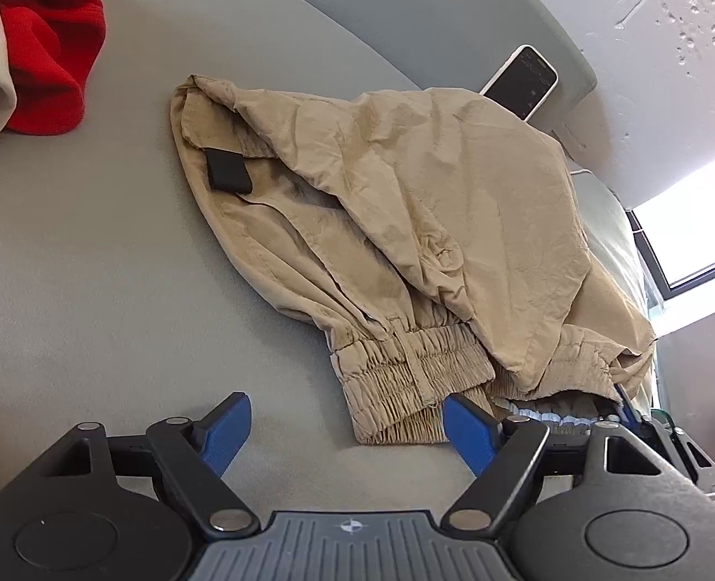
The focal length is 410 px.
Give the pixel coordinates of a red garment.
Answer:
(46, 43)

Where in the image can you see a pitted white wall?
(679, 27)

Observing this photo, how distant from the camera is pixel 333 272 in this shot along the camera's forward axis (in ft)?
0.756

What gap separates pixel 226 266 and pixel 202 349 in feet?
0.151

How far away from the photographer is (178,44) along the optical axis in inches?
9.04

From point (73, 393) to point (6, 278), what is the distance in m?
0.055

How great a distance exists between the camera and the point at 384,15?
53.0cm

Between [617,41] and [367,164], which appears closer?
[367,164]

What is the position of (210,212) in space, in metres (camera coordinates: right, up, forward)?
(-0.075, 0.040, 0.195)

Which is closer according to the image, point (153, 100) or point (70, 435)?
point (70, 435)

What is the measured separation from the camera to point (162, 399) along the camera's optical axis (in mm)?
147

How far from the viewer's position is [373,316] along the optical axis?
23.4 centimetres

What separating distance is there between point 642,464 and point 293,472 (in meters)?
0.145

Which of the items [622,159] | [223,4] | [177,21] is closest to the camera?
[177,21]

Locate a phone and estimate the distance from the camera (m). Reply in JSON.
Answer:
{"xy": [522, 82], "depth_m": 0.566}

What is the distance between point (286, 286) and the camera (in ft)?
0.690

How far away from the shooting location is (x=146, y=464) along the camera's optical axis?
81 millimetres

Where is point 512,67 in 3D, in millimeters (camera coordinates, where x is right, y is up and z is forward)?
(252, 364, 556)

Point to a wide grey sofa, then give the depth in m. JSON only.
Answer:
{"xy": [74, 258], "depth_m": 0.142}

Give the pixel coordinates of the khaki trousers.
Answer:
(448, 225)

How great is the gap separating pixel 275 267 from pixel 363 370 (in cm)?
7.1

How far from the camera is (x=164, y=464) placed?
7.2 cm
